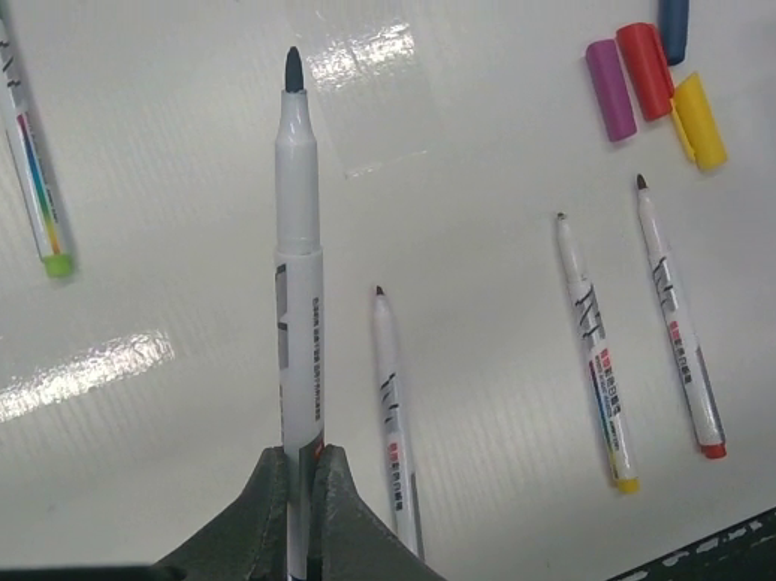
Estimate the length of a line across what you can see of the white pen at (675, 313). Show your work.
Physical span: about 13.7 cm
Edge pixels: (638, 177), (716, 457)
Apparent span = sqrt((716 - 638)^2 + (457 - 177)^2) = 291 px
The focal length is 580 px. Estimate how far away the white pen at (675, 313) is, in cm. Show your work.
Distance from the camera = focal length * physical span / apparent span = 580 * 13.7 / 291 = 27.3 cm
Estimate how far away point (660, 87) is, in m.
0.251
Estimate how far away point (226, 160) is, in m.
0.239
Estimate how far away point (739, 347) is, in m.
0.272
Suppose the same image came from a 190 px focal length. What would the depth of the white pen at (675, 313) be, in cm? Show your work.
Distance from the camera = focal length * physical span / apparent span = 190 * 13.7 / 291 = 8.9 cm
